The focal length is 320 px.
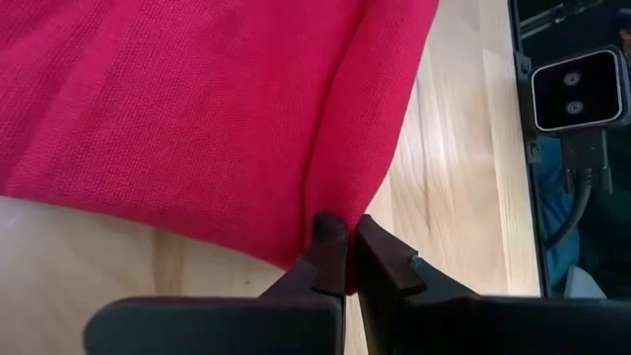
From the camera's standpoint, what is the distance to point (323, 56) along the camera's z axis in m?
0.121

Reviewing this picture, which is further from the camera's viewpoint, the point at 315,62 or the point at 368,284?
the point at 315,62

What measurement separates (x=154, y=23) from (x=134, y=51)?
10mm

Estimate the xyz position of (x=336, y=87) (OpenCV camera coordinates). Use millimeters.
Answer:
(7, -34, 117)

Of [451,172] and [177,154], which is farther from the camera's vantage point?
[451,172]

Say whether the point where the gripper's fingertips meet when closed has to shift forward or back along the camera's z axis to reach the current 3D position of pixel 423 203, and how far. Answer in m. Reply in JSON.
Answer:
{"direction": "forward", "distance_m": 0.045}

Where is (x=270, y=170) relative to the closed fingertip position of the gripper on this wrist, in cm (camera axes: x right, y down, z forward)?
(-2.6, -2.3, -0.3)

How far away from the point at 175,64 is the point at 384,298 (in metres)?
0.084

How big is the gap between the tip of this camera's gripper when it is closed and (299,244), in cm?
1.7

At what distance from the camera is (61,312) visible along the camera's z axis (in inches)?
2.91

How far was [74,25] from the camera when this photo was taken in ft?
0.259

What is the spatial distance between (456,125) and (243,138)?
0.128 metres

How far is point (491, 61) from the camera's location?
8.18 inches

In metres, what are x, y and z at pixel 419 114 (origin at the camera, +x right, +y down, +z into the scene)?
(0.050, -0.033, 0.159)

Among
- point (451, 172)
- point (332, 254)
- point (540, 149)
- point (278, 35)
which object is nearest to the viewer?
point (332, 254)

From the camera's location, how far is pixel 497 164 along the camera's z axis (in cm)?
20.1

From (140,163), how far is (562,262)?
283mm

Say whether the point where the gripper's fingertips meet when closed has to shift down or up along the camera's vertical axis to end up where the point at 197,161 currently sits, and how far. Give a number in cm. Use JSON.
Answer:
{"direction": "up", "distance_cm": 2.5}

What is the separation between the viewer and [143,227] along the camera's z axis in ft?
0.283

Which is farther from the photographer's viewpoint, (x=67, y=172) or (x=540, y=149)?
(x=540, y=149)

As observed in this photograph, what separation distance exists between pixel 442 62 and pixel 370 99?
8.9 cm

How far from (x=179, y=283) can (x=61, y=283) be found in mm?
27

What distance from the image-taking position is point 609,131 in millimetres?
196

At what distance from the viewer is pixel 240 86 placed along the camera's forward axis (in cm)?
10.3

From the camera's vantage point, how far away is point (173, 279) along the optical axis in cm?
8.8

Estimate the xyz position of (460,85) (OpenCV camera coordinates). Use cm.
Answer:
(8.3, -5.6, 18.4)

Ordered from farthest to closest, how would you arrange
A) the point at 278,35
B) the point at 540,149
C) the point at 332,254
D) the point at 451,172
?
the point at 540,149
the point at 451,172
the point at 278,35
the point at 332,254
